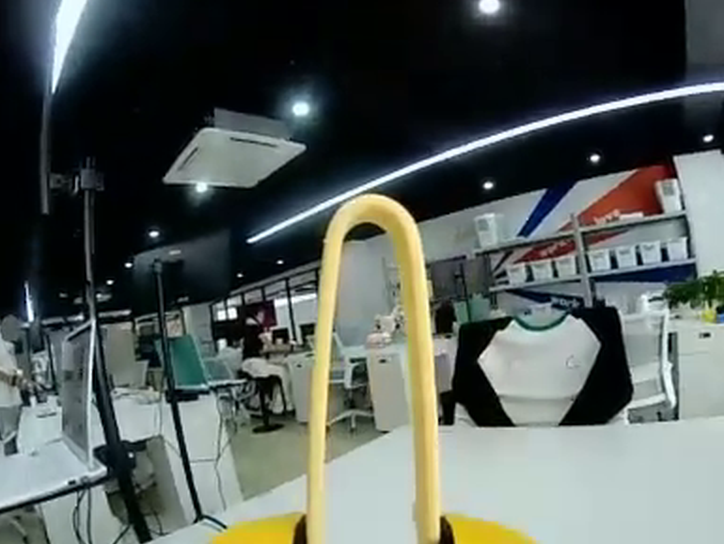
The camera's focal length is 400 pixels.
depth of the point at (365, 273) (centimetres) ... 579
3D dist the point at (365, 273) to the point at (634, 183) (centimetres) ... 391
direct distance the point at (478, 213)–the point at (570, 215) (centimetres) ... 130
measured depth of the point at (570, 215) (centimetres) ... 449
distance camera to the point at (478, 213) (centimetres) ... 531
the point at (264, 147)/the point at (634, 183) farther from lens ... point at (634, 183)
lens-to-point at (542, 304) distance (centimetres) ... 450
